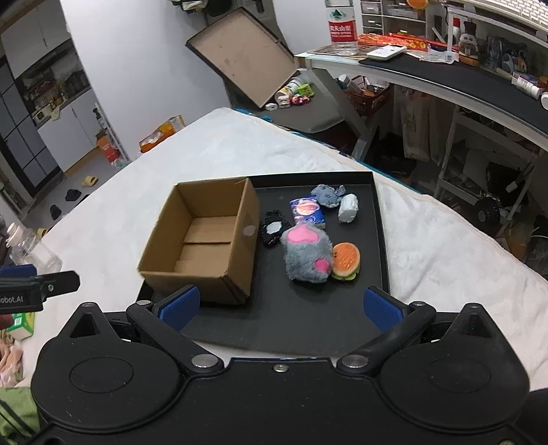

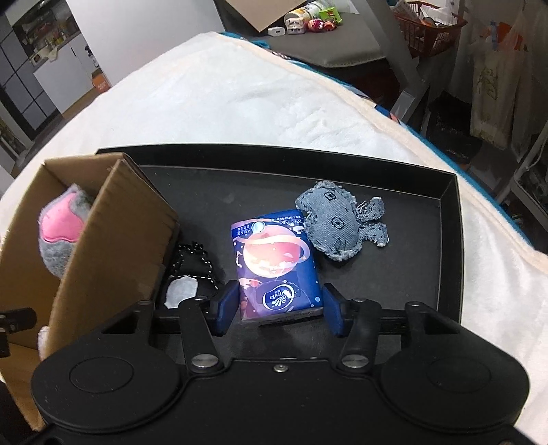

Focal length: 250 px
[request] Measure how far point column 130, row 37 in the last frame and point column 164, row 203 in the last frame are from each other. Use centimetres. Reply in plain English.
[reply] The segment joining point column 130, row 37 in the last frame and point column 164, row 203 in the last frame has a length of 153.4 centimeters.
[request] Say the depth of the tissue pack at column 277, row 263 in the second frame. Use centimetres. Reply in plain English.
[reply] The tissue pack at column 277, row 263 in the second frame lies at roughly 13.6 centimeters from the camera.
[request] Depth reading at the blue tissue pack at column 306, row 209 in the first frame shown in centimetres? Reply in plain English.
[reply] Relative to the camera, the blue tissue pack at column 306, row 209 in the first frame shown sits at a depth of 46.6 centimeters.
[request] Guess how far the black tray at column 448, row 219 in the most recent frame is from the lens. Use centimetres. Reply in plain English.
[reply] The camera sees the black tray at column 448, row 219 in the most recent frame at a depth of 16.5 centimeters.
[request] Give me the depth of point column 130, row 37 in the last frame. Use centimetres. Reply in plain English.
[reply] The depth of point column 130, row 37 in the last frame is 96.4 centimeters.
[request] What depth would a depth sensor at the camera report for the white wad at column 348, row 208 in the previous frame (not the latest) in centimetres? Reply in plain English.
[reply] The distance from the camera to the white wad at column 348, row 208 in the previous frame (not the latest) is 42.9 centimeters.
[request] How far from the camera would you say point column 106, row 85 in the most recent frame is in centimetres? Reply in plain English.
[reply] The depth of point column 106, row 85 in the most recent frame is 149.2 centimeters.
